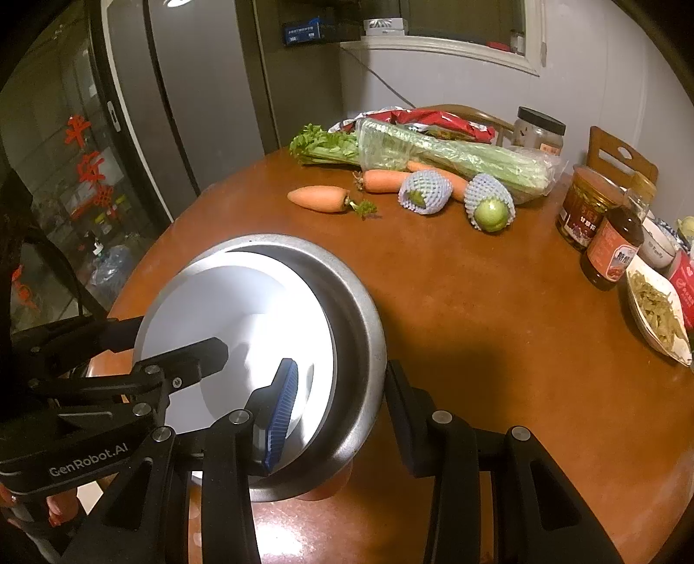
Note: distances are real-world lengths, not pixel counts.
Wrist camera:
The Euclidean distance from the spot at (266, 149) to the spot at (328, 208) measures 642 mm.
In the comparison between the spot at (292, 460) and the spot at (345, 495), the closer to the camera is the spot at (292, 460).
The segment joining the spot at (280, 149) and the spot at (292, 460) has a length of 569 mm.
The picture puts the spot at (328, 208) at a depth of 308 mm.
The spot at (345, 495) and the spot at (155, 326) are 153 mm apart.
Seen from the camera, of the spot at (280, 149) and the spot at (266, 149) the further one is the spot at (266, 149).
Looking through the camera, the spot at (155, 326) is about 120 mm away.
